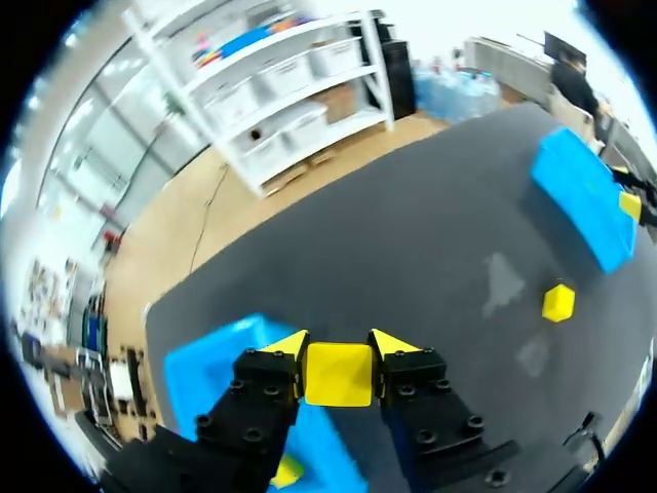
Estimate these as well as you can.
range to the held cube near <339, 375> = 9.7 centimeters
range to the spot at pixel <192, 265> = 131.1 centimeters
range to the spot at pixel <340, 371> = 9.7 centimeters
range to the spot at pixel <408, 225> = 25.6 centimeters
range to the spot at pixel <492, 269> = 20.4 centimeters
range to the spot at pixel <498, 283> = 19.5 centimeters
